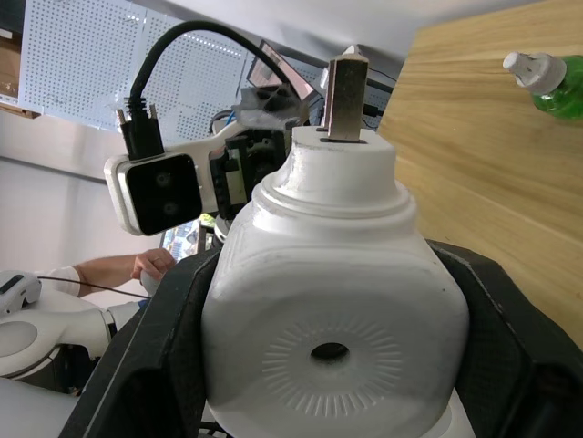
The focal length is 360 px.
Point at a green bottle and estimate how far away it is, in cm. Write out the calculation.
Position in the image: (553, 79)
Opposite edges: (542, 111), (544, 54)
Apparent size = √((544 - 542)² + (111 - 54)²) = 57 px
Actual size ≈ 4.8 cm
Distance = focal length × actual size / apparent size = 360 × 4.8 / 57 = 30.3 cm
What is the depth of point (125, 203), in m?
0.197
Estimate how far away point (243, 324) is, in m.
0.069
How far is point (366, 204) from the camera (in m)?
0.071
